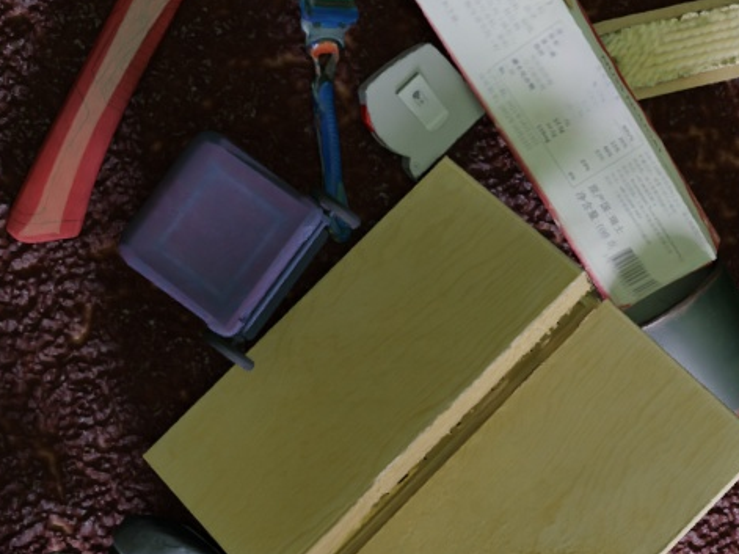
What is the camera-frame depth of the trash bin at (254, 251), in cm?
76.4
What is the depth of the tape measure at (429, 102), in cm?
83.7
